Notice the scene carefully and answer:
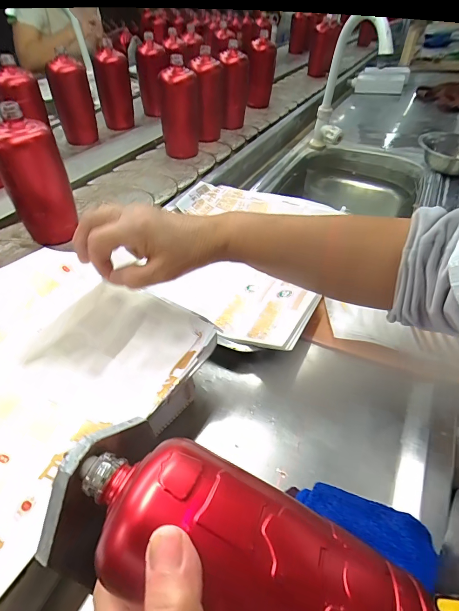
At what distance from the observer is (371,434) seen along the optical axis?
34.8cm

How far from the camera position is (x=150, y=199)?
649 mm

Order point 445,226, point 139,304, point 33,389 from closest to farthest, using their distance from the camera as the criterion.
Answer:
point 445,226 → point 33,389 → point 139,304

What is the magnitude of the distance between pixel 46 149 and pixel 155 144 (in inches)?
17.64

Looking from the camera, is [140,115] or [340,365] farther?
[140,115]

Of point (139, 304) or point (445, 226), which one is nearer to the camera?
point (445, 226)

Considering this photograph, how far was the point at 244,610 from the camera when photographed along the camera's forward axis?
15.6cm

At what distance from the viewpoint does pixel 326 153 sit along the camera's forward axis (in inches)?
36.18

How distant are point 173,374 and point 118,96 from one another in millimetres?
911

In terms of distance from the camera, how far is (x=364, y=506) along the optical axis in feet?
0.823

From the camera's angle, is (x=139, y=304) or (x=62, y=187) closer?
(x=139, y=304)

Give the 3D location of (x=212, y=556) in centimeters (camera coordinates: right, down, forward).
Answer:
(-0.8, 11.5, 15.7)

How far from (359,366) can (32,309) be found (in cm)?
38.6

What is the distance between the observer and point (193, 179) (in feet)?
2.352

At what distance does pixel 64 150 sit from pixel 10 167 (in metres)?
0.451

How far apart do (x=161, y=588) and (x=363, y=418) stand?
27.9cm

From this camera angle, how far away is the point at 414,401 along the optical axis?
0.370 m

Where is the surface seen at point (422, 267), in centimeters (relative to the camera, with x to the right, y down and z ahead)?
(16.5, -3.2, 29.4)

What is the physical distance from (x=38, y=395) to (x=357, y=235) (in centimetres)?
33.3

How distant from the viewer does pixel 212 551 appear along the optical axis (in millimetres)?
158

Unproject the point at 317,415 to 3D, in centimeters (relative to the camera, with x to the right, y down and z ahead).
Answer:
(9.2, 11.6, 36.0)

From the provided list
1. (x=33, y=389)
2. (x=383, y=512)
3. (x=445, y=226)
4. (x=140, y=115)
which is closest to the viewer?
(x=383, y=512)

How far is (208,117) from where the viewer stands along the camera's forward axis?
87.3 cm
